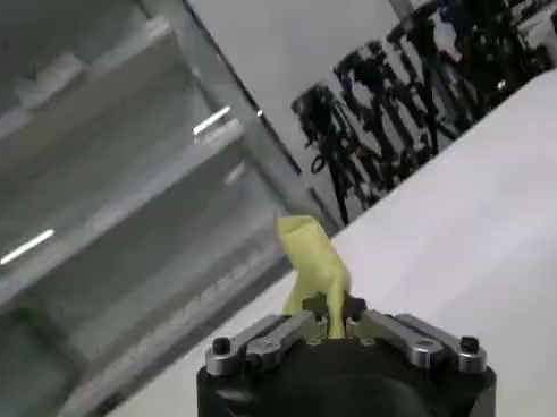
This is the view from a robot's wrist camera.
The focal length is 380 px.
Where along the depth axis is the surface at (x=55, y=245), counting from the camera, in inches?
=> 40.1 in
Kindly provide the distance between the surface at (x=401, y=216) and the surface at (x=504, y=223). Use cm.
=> 19.0 cm
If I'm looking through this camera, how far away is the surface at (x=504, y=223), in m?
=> 0.380 m
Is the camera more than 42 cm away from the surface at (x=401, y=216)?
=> yes
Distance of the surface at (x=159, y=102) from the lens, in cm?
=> 142.7 cm
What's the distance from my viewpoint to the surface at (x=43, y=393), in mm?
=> 1130 mm
